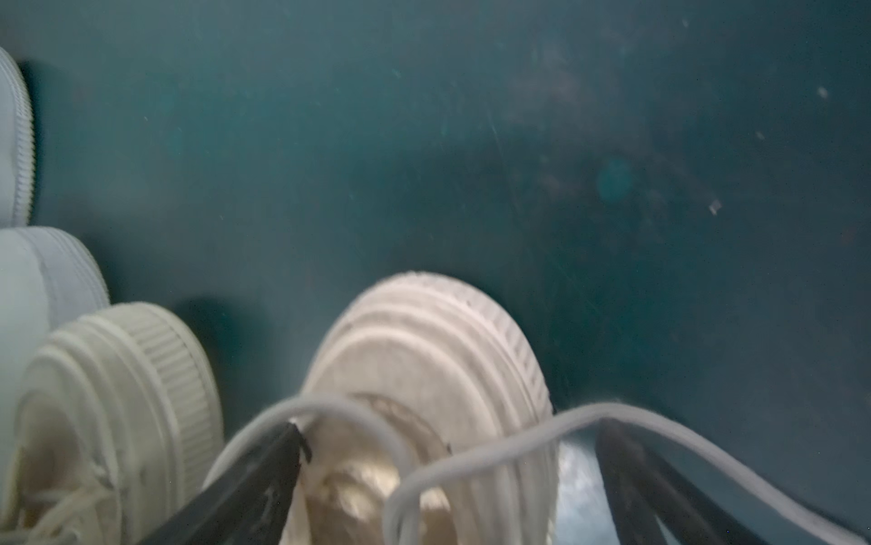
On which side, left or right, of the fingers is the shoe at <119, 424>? left
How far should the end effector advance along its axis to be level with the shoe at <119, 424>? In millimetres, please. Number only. 28
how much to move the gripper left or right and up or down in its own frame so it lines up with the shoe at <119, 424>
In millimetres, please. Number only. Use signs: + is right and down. [-141, 29]
